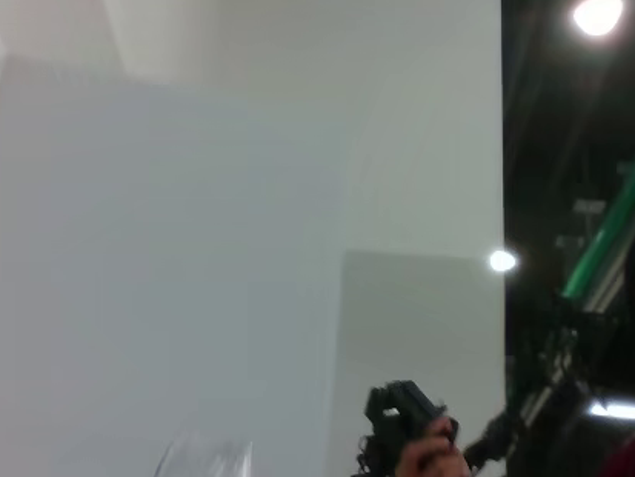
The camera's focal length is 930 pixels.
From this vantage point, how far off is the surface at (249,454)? 85 cm.
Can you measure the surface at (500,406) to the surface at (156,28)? 99 cm.
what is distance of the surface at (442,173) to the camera 214 cm.
